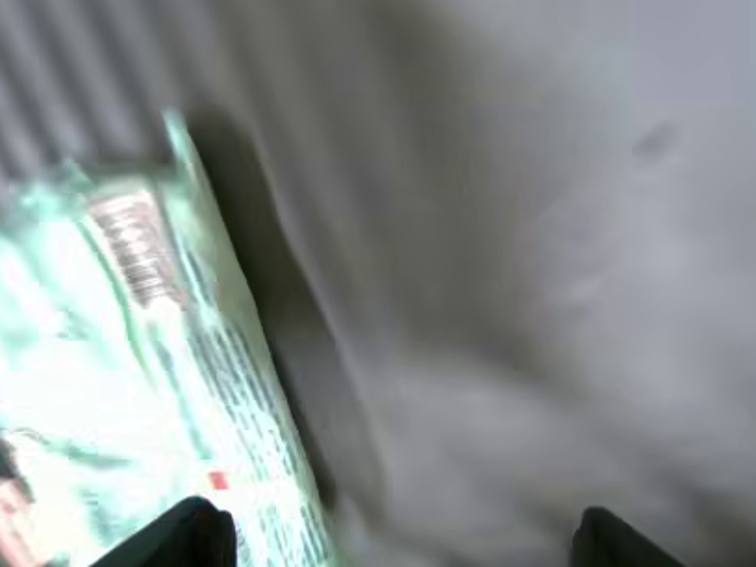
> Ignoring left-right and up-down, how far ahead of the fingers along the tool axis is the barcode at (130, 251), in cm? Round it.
The along-axis distance from the fingertips to the barcode at (130, 251) works out to 5cm.
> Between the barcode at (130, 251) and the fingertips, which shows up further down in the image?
In the image, the fingertips appear further down.
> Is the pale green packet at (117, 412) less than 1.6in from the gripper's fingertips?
nope
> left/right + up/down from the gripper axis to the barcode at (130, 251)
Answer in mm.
The sideways and vertical offset from the gripper's axis to the barcode at (130, 251) is 56mm left and 29mm up.
